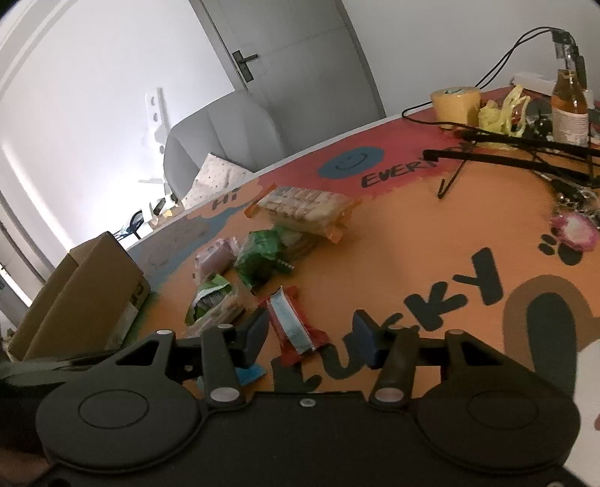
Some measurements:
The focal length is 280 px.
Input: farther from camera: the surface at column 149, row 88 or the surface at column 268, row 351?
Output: the surface at column 149, row 88
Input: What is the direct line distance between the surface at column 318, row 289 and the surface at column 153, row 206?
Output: 1.91 m
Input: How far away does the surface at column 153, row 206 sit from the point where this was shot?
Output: 1.75 m
